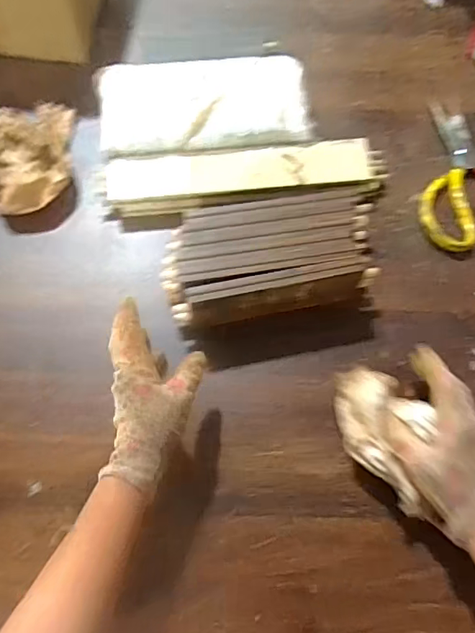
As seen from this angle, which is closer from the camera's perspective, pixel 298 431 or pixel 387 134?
pixel 298 431

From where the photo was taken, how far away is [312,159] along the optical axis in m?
0.575

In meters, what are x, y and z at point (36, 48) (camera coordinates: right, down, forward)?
(-0.236, -0.310, 0.623)

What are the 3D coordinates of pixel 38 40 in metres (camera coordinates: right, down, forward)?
(-0.232, -0.316, 0.618)

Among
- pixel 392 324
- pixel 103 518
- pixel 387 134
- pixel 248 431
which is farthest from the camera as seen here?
pixel 387 134

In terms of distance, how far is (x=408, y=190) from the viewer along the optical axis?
1.952 feet

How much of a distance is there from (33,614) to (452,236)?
21.07 inches

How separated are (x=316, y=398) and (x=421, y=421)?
0.105 m

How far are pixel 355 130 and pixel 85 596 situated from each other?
22.58 inches

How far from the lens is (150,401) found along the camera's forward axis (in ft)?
1.325

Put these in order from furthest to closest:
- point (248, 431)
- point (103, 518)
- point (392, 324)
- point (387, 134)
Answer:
point (387, 134) > point (392, 324) > point (248, 431) > point (103, 518)

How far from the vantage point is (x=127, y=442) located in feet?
1.288

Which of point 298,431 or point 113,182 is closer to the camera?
point 298,431

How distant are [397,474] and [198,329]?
0.781 ft

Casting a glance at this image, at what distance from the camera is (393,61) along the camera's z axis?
675mm

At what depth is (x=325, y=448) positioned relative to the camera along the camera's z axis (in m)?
0.480

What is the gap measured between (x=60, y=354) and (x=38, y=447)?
3.89 inches

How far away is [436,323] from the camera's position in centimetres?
53.6

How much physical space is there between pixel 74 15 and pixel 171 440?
20.23 inches

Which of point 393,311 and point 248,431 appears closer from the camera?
point 248,431

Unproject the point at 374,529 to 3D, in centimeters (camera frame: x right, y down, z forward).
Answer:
(13.1, 20.3, 45.2)

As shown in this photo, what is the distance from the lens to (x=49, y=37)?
62.0 centimetres

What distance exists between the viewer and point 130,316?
0.455 meters
